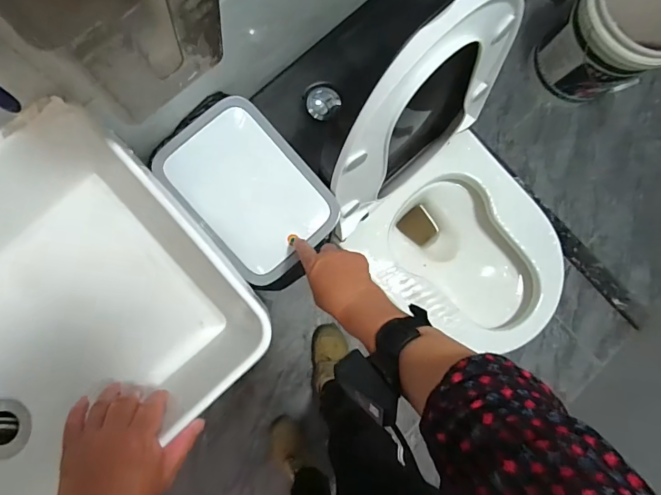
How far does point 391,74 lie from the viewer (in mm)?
477

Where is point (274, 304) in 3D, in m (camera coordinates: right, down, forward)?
(-0.158, 0.158, 1.172)

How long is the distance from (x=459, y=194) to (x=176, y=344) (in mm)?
786

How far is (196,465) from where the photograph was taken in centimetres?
107.6

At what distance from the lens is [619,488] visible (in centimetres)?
22.7

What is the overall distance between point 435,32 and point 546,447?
1.359ft

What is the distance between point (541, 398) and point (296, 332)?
927 mm

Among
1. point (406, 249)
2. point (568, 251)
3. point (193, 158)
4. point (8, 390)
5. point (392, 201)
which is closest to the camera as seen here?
point (8, 390)

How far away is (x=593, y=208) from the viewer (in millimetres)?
1292

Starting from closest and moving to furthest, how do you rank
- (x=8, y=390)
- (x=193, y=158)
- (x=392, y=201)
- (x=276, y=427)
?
1. (x=8, y=390)
2. (x=193, y=158)
3. (x=392, y=201)
4. (x=276, y=427)

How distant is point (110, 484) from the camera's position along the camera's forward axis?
12.86 inches

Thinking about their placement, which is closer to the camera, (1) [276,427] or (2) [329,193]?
(2) [329,193]

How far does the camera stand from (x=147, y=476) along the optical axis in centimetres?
34.3

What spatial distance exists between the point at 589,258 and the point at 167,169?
1.206 metres

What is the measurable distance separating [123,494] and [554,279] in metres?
0.922

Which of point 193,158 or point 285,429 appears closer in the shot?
point 193,158

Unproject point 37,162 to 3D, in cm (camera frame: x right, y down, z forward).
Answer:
(-28.4, -8.3, 39.3)

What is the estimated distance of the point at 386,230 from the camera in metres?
0.926

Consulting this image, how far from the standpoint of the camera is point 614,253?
128.4cm

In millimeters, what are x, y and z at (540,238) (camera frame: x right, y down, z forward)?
(479, -24, 963)

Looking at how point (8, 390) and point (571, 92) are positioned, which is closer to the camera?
point (8, 390)

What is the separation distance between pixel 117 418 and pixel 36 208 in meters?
0.236

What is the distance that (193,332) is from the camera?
17.91 inches
